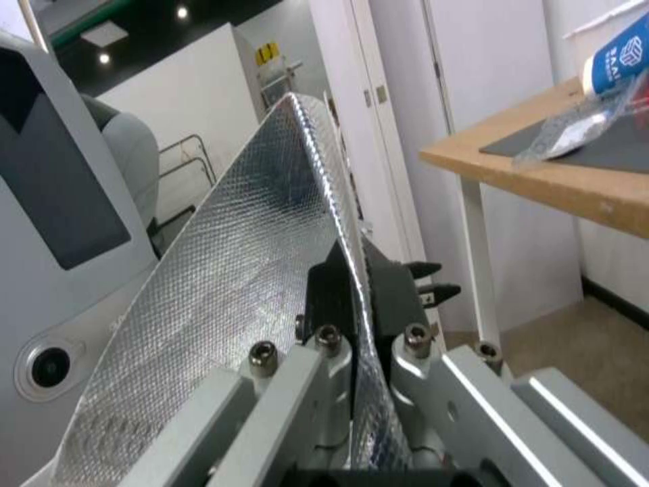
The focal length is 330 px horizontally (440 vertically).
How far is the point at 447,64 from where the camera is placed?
3.787 ft

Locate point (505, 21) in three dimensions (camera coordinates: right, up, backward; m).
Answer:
(0.618, 0.585, -1.132)

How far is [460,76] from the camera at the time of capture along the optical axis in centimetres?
116.5

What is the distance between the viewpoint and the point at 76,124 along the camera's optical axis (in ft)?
0.910

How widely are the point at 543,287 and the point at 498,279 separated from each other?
0.182 m

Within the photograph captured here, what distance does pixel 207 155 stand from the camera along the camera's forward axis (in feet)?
9.984

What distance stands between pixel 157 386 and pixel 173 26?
5380 mm

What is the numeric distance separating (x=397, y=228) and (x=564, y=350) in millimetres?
701

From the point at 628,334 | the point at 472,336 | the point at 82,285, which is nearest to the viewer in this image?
the point at 82,285

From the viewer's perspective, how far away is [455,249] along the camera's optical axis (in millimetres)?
1355

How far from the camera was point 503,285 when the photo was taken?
134.1 centimetres

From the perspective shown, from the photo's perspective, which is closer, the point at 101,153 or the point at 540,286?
the point at 101,153

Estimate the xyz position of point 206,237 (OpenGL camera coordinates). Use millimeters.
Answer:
(-59, 3, -159)

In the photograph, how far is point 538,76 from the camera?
1174mm

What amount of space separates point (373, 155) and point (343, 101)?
0.695 ft

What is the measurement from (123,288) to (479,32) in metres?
1.255

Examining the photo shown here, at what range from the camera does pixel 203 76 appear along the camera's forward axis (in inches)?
115.28

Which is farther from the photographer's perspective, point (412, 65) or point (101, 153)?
point (412, 65)

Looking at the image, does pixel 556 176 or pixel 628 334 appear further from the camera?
pixel 628 334

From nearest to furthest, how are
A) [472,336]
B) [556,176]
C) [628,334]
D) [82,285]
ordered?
[82,285], [556,176], [628,334], [472,336]

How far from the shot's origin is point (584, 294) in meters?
1.354

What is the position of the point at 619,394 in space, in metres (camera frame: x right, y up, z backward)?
(0.875, -0.335, -0.980)
